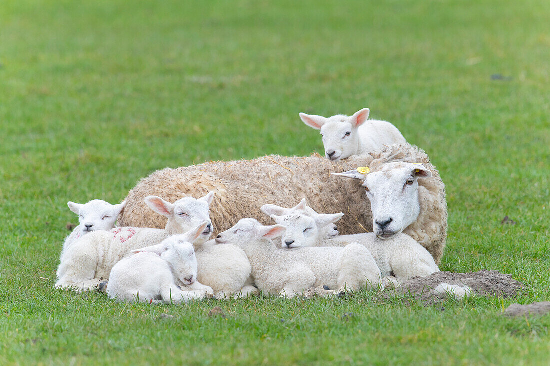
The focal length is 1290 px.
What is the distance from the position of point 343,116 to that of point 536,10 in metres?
36.8

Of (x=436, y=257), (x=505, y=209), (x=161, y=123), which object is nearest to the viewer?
(x=436, y=257)

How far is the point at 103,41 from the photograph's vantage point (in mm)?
45875

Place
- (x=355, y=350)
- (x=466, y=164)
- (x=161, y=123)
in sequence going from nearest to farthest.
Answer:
(x=355, y=350) < (x=466, y=164) < (x=161, y=123)

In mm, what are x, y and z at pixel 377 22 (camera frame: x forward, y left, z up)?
(51781, -4101, 6457)

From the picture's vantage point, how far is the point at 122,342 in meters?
8.80

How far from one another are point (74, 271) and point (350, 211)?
10.9ft

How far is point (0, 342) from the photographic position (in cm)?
903

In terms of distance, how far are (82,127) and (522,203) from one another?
11.9m

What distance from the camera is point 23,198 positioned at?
18984mm

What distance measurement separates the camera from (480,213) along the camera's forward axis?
1717 centimetres

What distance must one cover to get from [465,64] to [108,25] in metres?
20.9

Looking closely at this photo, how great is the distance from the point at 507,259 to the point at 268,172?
2637 mm

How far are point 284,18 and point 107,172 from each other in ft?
111

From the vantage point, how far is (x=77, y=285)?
11414 millimetres

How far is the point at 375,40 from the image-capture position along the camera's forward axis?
147 ft

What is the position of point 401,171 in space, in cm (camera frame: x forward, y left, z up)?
(1212, -119, 11)

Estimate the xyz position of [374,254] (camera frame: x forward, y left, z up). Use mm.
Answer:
(11586, -895, -646)

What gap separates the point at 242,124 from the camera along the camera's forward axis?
2691cm

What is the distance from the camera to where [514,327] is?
890 centimetres

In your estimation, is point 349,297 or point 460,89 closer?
point 349,297

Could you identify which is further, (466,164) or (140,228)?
(466,164)

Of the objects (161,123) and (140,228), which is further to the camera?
(161,123)
